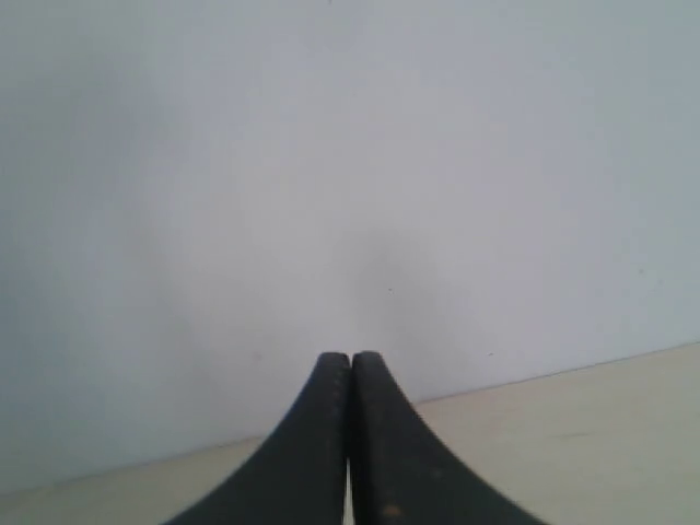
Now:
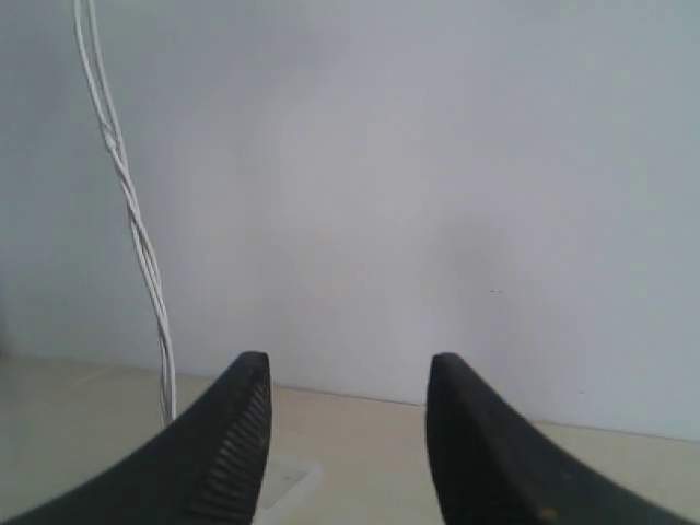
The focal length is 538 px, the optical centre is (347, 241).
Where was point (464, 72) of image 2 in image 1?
[309, 99]
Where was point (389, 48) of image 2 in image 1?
[238, 93]
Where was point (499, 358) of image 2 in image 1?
[417, 346]
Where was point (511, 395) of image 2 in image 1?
[437, 376]
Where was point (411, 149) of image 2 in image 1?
[285, 178]
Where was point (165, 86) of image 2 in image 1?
[33, 180]
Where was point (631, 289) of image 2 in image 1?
[504, 250]
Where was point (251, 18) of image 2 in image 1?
[100, 95]
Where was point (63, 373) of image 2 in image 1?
[2, 500]
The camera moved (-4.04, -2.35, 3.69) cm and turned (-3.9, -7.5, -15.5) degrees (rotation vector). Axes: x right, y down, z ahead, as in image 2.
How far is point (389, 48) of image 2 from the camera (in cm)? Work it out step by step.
Match in image 1: (238, 93)
Lens distortion: small
Corrected for the turn = (238, 93) rotated by (3.9, 7.5, 15.5) degrees = (356, 41)
Shift in x = 356 − 389 = -33 px
Pixels from centre = 356 − 347 = 9 px
Depth = (focal length × move right − pixels from centre × move ahead) / shift = (538 × (-4.04) − 9 × 3.69) / (-33) = (-2173.52 − 33.21) / (-33) = -2206.73 / (-33) = 66.9 cm
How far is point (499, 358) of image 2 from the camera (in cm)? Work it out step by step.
Match in image 1: (417, 346)
Lens distortion: small
Corrected for the turn = (417, 346) rotated by (3.9, 7.5, 15.5) degrees = (462, 335)
Shift in x = 462 − 499 = -37 px
Pixels from centre = 462 − 347 = 115 px
Depth = (focal length × move right − pixels from centre × move ahead) / shift = (538 × (-4.04) − 115 × 3.69) / (-37) = (-2173.52 − 424.35) / (-37) = -2597.87 / (-37) = 70.2 cm
